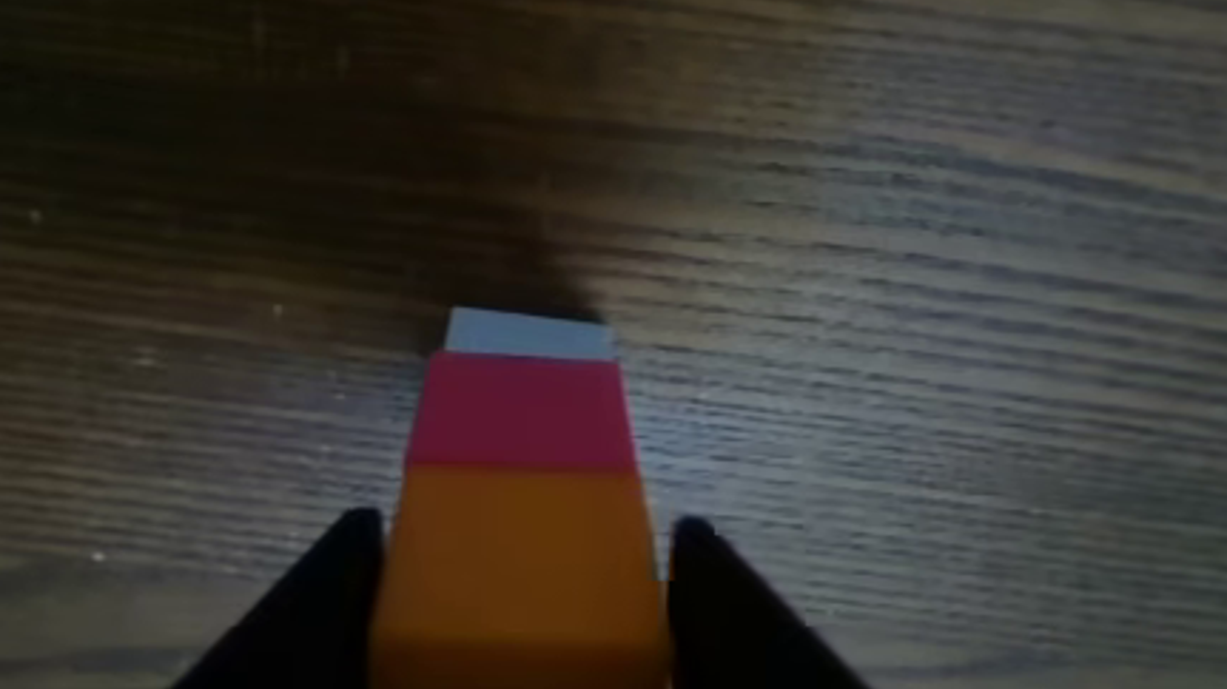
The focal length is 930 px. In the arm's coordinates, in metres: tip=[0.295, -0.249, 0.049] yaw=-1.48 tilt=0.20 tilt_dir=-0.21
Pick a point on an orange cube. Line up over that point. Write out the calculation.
Orange cube: pixel (519, 587)
Spot straight below the gripper: (514, 571)
Error right in the picture ≈ 0.000 m
Error up in the picture ≈ 0.004 m
Picture right, in the arm's axes = (cos(yaw), sin(yaw)) = (cos(-1.48), sin(-1.48)) = (0.091, -0.996)
Picture up, in the arm's axes = (-sin(yaw), cos(yaw)) = (0.996, 0.091)
Move = error right · picture right + error up · picture up = 0.000 · (0.091, -0.996) + 0.004 · (0.996, 0.091) = (0.004, 0.000) m
Goal = tip + move = (0.295, -0.249) + (0.004, 0.000) = (0.299, -0.249) m
Length of the move = √(0.004² + 0.000²) = 0.004 m
Lined up already (within 0.02 m)? 0.004 < 0.02, so yes
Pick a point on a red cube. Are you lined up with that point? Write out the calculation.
Red cube: pixel (519, 414)
Spot straight below the gripper: (514, 571)
Error right in the picture ≈ 0.001 m
Error up in the picture ≈ 0.006 m
Picture right, in the arm's axes = (cos(yaw), sin(yaw)) = (cos(-1.48), sin(-1.48)) = (0.091, -0.996)
Picture up, in the arm's axes = (-sin(yaw), cos(yaw)) = (0.996, 0.091)
Move = error right · picture right + error up · picture up = 0.001 · (0.091, -0.996) + 0.006 · (0.996, 0.091) = (0.006, 0.000) m
Goal = tip + move = (0.295, -0.249) + (0.006, 0.000) = (0.301, -0.249) m
Length of the move = √(0.006² + 0.000²) = 0.006 m
Lined up (within 0.02 m)? 0.006 < 0.02, so yes
